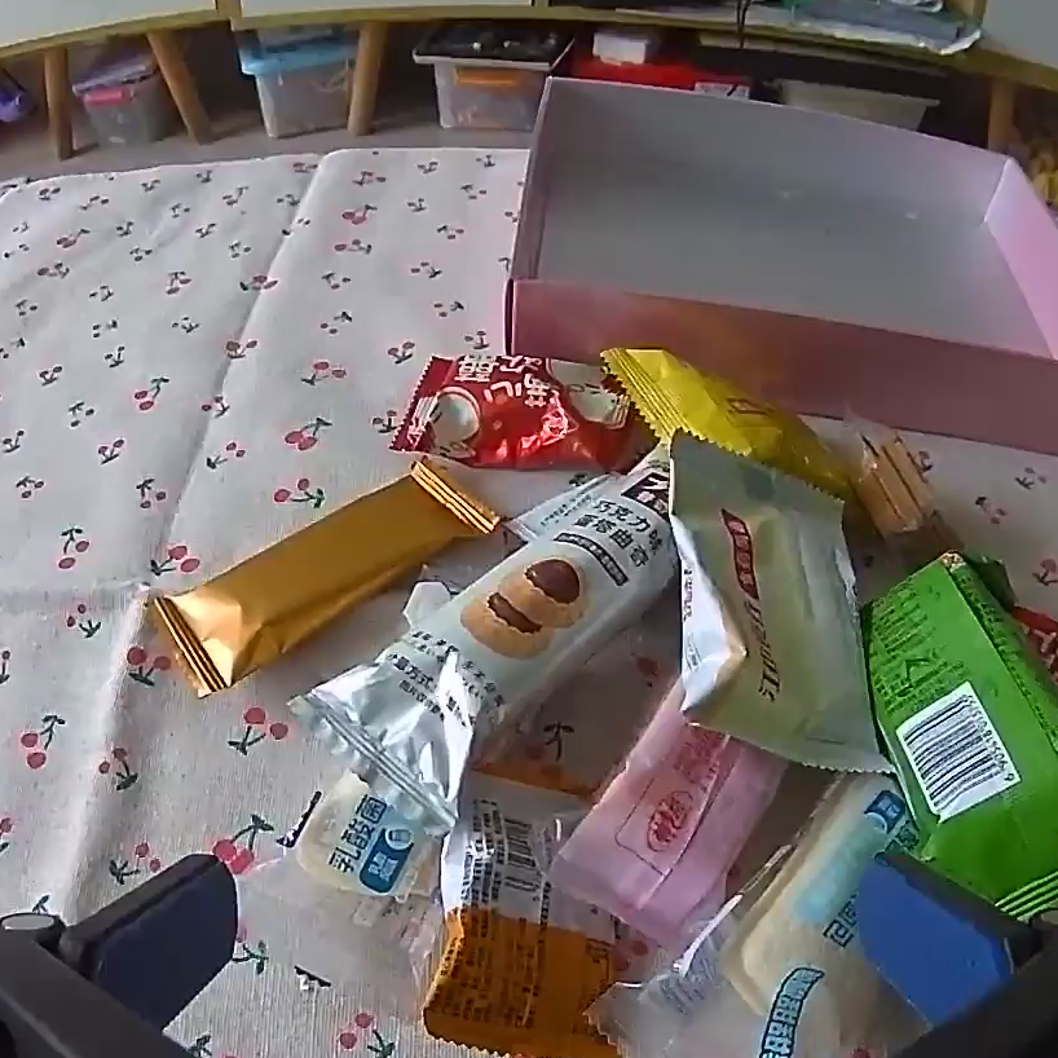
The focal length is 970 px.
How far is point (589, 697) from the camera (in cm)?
27.2
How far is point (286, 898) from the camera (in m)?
0.235
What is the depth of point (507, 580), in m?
0.242
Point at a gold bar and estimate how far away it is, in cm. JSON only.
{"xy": [322, 594], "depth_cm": 27.7}
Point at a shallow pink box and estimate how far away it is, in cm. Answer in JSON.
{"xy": [827, 367], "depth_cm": 33.0}
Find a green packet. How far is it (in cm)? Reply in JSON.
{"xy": [995, 743], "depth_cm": 20.0}
